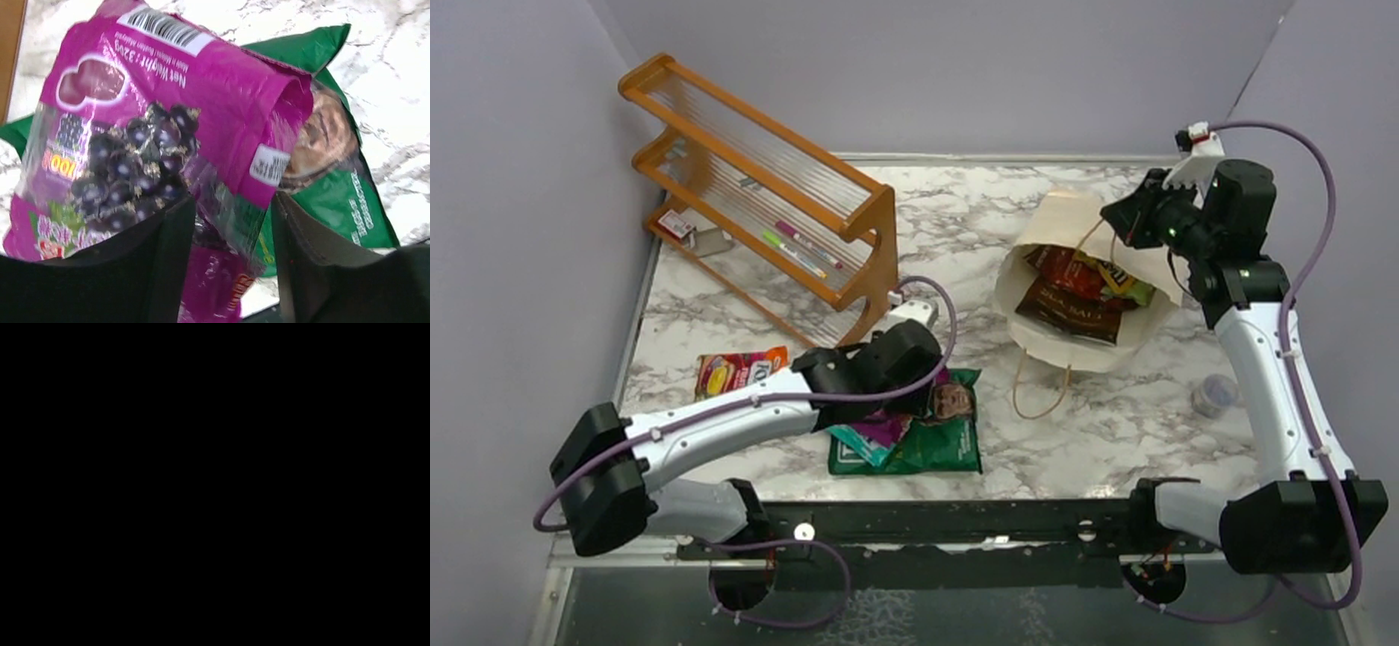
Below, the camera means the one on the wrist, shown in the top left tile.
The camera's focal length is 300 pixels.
side shift to align with the purple packet at (x=153, y=110) (cm; use signs: + is right) = -3.4
hand lateral shift for the green packet at (x=343, y=202) (cm; use signs: + is right) = +7.7
fingertip plane to the purple packet at (x=153, y=110) (cm) = 2.1
camera-to-green packet at (x=343, y=202) distance (cm) = 21.3
